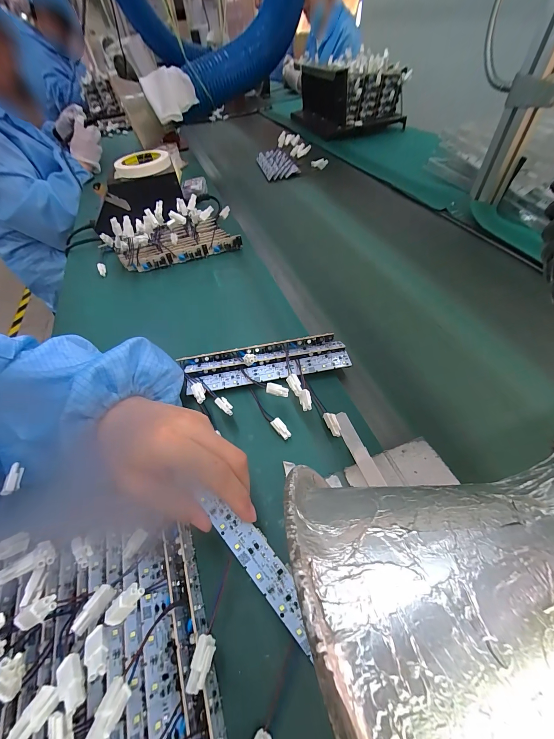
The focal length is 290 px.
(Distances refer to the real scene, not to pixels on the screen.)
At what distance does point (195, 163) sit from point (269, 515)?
3.351ft

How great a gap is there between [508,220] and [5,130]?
1256 mm

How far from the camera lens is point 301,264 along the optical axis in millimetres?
552

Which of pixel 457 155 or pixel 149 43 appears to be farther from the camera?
pixel 149 43

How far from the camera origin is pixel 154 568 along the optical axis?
0.226 metres

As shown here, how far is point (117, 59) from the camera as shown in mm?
1219

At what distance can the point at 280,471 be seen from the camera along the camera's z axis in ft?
0.910

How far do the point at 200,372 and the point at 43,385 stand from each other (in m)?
0.144

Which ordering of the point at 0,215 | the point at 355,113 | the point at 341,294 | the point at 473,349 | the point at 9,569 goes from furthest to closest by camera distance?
the point at 355,113, the point at 0,215, the point at 341,294, the point at 473,349, the point at 9,569

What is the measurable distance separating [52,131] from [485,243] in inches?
58.87

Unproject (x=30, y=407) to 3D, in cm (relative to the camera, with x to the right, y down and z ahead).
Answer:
(-21.7, 3.4, 25.5)

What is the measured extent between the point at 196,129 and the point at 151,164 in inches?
41.90

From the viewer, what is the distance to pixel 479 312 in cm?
40.5

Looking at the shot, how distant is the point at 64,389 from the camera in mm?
259

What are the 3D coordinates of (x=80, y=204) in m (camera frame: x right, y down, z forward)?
(-0.583, -0.489, 0.857)

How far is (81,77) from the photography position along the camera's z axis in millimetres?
1424

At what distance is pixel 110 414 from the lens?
23.3 cm

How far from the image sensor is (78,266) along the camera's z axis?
0.592 metres

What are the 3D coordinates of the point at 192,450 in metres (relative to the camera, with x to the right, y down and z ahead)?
(-0.058, 0.056, 0.199)

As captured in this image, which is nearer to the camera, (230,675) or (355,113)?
(230,675)

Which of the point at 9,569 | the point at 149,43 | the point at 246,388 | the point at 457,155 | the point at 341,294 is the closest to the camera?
the point at 9,569

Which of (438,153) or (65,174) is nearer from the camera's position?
(438,153)

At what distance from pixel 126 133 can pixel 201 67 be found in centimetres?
60.0
